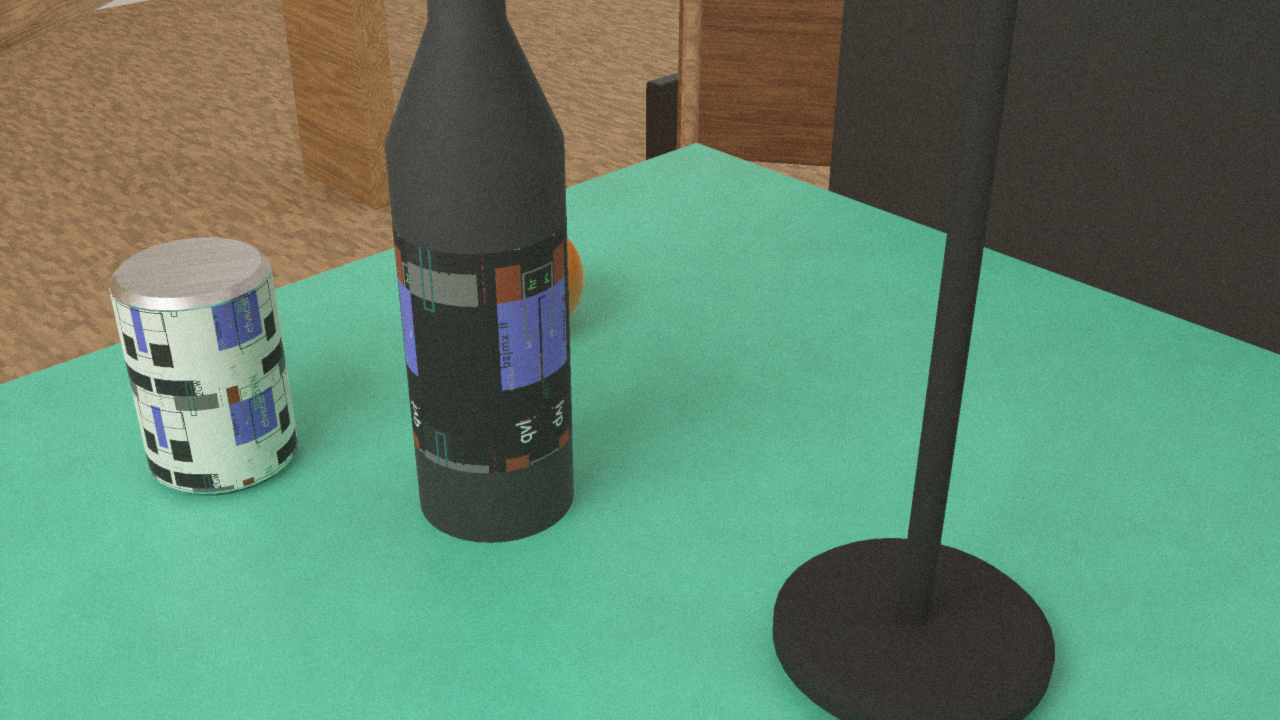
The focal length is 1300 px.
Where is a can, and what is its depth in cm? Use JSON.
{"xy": [206, 364], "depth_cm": 60.6}
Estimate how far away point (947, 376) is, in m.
0.48
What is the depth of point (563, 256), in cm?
57.1
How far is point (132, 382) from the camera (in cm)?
62.4
